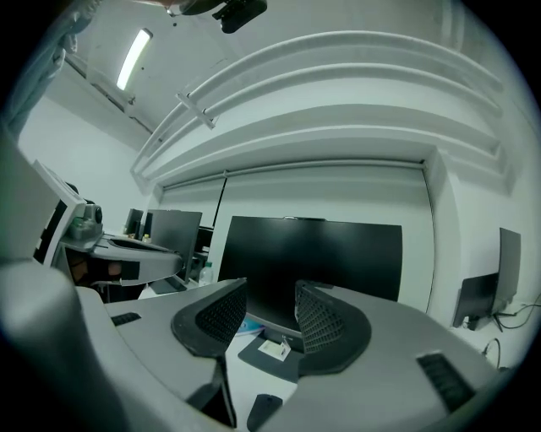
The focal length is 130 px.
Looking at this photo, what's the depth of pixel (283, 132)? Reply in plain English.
90.5 centimeters from the camera.

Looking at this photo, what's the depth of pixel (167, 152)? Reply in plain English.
169.1 centimeters from the camera.

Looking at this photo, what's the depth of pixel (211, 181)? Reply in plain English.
136.5 centimeters from the camera.

